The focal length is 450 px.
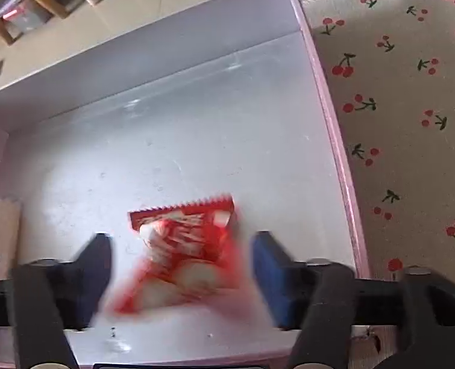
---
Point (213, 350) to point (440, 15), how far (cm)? 21.0 centimeters
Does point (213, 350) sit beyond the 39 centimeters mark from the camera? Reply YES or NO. NO
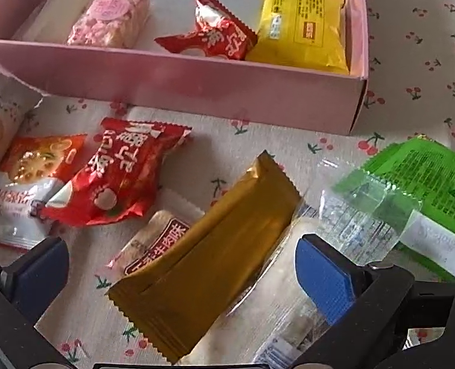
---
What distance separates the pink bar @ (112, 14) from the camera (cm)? 26.7 centimeters
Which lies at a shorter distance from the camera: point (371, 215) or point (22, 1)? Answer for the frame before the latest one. point (371, 215)
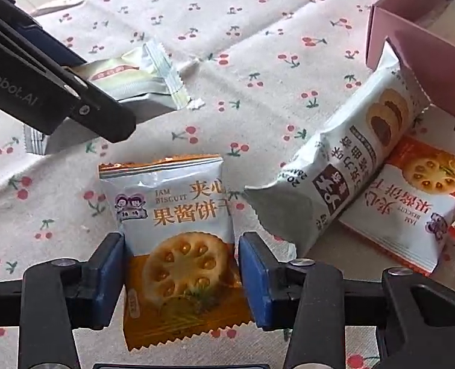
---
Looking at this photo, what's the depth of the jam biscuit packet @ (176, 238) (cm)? 13.4 centimeters
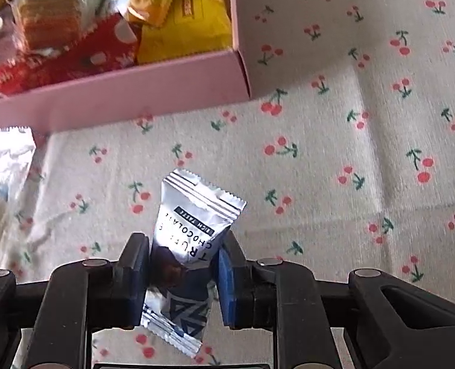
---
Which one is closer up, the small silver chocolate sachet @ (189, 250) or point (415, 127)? the small silver chocolate sachet @ (189, 250)
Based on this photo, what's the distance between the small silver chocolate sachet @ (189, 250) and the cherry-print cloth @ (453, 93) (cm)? 17.6 centimeters
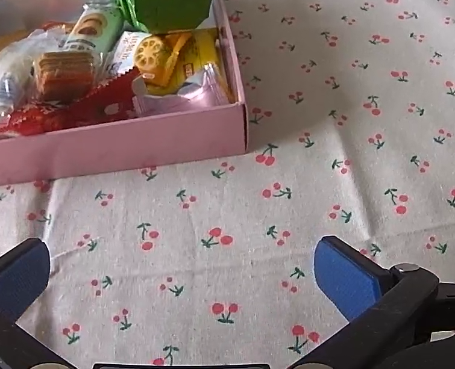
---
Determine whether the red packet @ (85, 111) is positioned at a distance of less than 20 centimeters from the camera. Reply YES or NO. NO
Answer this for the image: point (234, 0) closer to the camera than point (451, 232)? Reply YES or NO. NO
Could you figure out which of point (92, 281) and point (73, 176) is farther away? point (73, 176)
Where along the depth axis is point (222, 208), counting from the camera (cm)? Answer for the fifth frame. 26.5 centimeters
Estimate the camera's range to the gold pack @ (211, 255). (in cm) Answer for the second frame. 18.1 centimeters
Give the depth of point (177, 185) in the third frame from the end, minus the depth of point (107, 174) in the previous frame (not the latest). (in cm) -10.9 centimeters
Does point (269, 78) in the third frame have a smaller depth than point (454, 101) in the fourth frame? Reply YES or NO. NO
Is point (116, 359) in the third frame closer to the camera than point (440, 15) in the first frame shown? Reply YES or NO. YES
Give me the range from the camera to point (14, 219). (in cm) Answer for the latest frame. 26.7 centimeters
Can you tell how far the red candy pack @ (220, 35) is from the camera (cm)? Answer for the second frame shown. 24.6 centimeters
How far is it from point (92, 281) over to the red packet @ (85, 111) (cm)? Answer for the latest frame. 10.3 centimeters
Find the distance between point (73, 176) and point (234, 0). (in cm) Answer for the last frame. 22.1 centimeters
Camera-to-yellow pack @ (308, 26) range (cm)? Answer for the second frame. 26.5 centimeters
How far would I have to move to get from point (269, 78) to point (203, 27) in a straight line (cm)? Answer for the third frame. 8.0 centimeters
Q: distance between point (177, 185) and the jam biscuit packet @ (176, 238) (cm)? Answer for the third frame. 1.7 centimeters
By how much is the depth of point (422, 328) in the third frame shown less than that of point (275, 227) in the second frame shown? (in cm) 13.0 centimeters
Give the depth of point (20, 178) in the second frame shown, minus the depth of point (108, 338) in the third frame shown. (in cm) 4.6 centimeters
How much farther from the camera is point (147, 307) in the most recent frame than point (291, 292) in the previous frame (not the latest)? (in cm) 14.6 centimeters
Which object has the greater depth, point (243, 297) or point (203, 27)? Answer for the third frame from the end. point (203, 27)
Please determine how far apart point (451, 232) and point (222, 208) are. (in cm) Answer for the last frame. 13.6 centimeters
